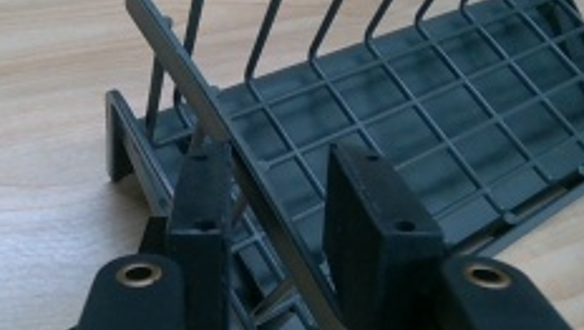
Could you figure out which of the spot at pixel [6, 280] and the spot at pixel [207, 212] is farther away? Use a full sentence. Between the spot at pixel [6, 280] and the spot at pixel [207, 212], the one lying at greater depth is the spot at pixel [6, 280].
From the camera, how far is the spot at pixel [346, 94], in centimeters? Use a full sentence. The depth of the spot at pixel [346, 94] is 23.4 centimetres.
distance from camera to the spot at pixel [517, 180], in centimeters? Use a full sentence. From the lens, the spot at pixel [517, 180] is about 24.2 centimetres away.
